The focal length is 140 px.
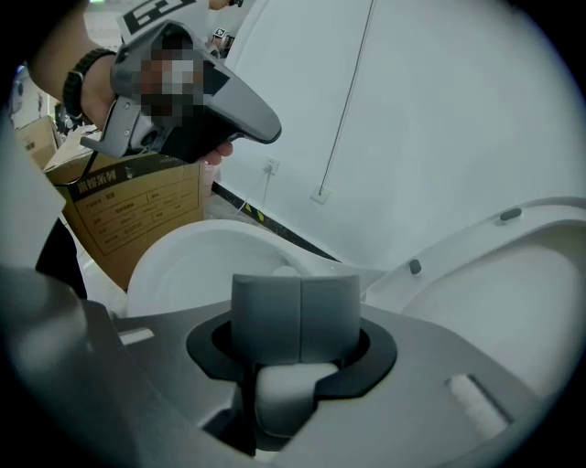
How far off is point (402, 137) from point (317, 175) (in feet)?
1.51

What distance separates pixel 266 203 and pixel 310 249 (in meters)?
0.43

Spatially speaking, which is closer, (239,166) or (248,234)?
(248,234)

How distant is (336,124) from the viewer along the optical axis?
55.3cm

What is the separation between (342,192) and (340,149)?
219mm

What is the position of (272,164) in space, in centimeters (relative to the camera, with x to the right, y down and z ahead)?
(-12.4, -38.6, 77.5)

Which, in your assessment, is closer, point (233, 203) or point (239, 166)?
point (239, 166)

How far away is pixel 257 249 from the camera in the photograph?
351 millimetres

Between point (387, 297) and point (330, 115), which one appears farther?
point (330, 115)

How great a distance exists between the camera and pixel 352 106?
478mm

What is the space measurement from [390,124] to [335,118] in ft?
0.84

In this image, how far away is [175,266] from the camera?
0.24m

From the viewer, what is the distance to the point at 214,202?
97.5 centimetres

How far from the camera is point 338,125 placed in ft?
1.81

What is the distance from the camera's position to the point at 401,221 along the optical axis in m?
0.62

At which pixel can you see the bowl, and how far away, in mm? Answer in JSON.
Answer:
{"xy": [182, 260], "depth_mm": 260}

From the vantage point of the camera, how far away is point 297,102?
0.56 m

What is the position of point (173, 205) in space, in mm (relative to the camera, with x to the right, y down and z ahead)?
(-405, -83, 379)
